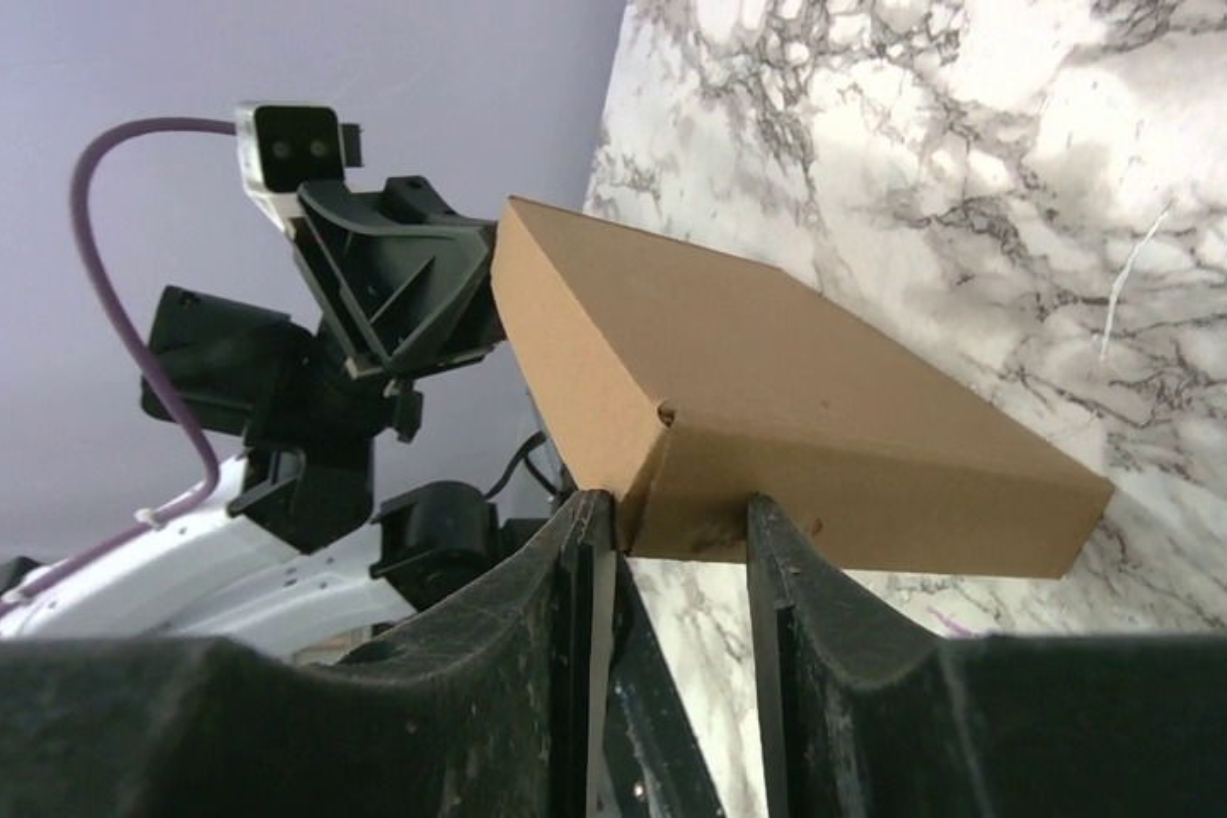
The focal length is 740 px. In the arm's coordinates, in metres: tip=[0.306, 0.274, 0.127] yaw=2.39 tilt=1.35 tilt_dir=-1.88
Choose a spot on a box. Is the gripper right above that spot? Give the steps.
Box: pixel (723, 391)
Where the gripper would land: (1077, 518)
Offset right in the picture ~ 0.004 m
Offset up in the picture ~ 0.024 m
Picture right, in the arm's axes = (cos(yaw), sin(yaw)) = (cos(2.39), sin(2.39)) = (-0.731, 0.683)
Picture up, in the arm's axes = (-sin(yaw), cos(yaw)) = (-0.683, -0.731)
Move = offset right * picture right + offset up * picture up = 0.004 * (-0.731, 0.683) + 0.024 * (-0.683, -0.731) = (-0.019, -0.015) m
Goal = tip + move = (0.306, 0.274) + (-0.019, -0.015) = (0.287, 0.259) m
Distance to move = sqrt((-0.019)**2 + (-0.015)**2) = 0.024 m
Lined up (within 0.02 m)? 0.024 >= 0.02, so no
